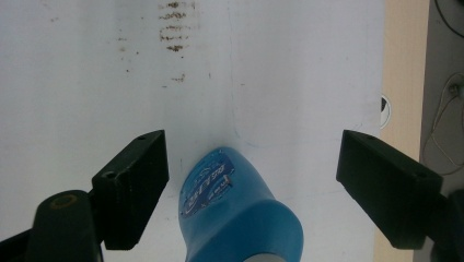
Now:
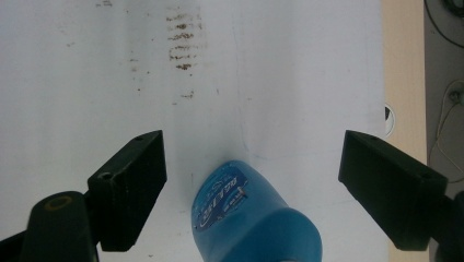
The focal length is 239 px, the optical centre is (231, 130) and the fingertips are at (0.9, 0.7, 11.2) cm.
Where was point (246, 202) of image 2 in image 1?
[231, 191]
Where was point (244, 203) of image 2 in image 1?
[228, 192]
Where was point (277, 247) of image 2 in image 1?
[256, 239]
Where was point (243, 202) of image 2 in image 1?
[227, 191]
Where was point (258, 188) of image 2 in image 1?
[244, 177]
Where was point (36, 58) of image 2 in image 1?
[18, 33]
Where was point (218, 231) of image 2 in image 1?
[201, 219]
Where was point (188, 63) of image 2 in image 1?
[180, 45]
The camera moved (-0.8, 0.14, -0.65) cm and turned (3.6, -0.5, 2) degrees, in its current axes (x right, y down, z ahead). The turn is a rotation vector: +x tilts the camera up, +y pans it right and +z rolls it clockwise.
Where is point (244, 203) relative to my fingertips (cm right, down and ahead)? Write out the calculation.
Same point in image 1: (228, 192)
Lens distortion: small
Corrected for the turn = (228, 192) rotated by (-3.6, 0.5, -2) degrees = (233, 208)
Shift in x = 233 − 244 = -11 px
Pixels from centre = 233 − 231 = 2 px
Depth = (focal length × move right − pixels from centre × move ahead) / shift = (239 × (-0.8) − 2 × (-0.65)) / (-11) = (-191.2 − (-1.3)) / (-11) = -189.9 / (-11) = 17.3 cm
Right of the camera = (x − centre x) × depth / focal length = (244 − 231) × 17.3 / 239 = 0.9 cm
Down from the camera = (y − centre y) × depth / focal length = (203 − 130) × 17.3 / 239 = 5.3 cm
Offset = (right, down, depth) − fingertips = (0.9, 5.3, 17.3) − (0.9, 0.7, 11.2) = (0.0, 4.6, 6.1) cm
Would closing now pinch that exact spot? no
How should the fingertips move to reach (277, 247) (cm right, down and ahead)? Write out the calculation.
Same point in image 1: (256, 239)
Lens distortion: small
Corrected for the turn = (256, 239) rotated by (-3.6, 0.5, -2) degrees = (263, 257)
Shift in x = 263 − 277 = -14 px
Pixels from centre = 263 − 231 = 32 px
Depth = (focal length × move right − pixels from centre × move ahead) / shift = (239 × (-0.8) − 32 × (-0.65)) / (-14) = (-191.2 − (-20.8)) / (-14) = -170.4 / (-14) = 12.2 cm
Right of the camera = (x − centre x) × depth / focal length = (277 − 231) × 12.2 / 239 = 2.3 cm
Down from the camera = (y − centre y) × depth / focal length = (247 − 130) × 12.2 / 239 = 6.0 cm
Offset = (right, down, depth) − fingertips = (2.3, 6.0, 12.2) − (0.9, 0.7, 11.2) = (1.4, 5.3, 1.0) cm
Would closing now pinch that exact spot? no
